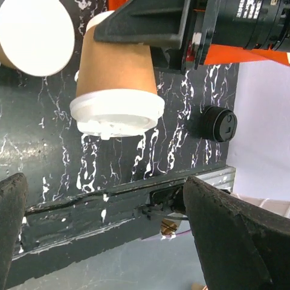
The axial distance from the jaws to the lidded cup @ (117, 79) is 102 millimeters.
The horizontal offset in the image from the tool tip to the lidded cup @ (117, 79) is 9 millimeters to the right.
